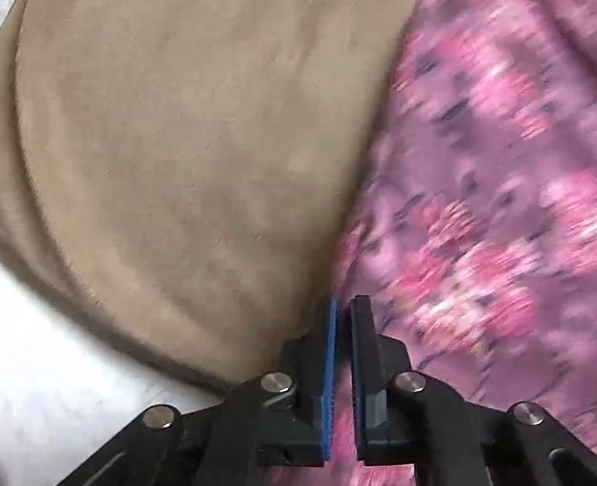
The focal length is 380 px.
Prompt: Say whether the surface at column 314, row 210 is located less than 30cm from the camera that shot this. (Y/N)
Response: Y

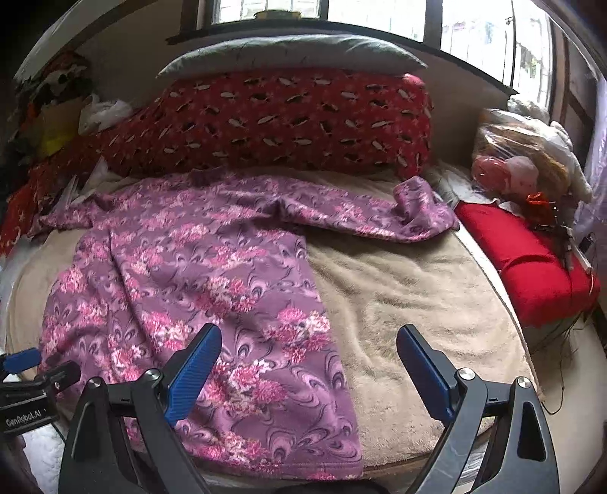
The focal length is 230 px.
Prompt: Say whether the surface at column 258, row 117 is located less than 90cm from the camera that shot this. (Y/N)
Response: Y

